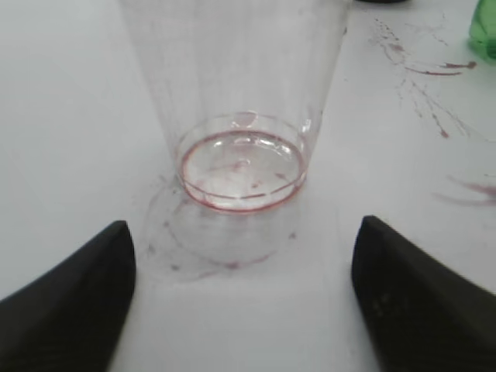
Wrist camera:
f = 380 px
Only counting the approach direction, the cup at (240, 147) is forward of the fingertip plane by 5.3 centimetres.
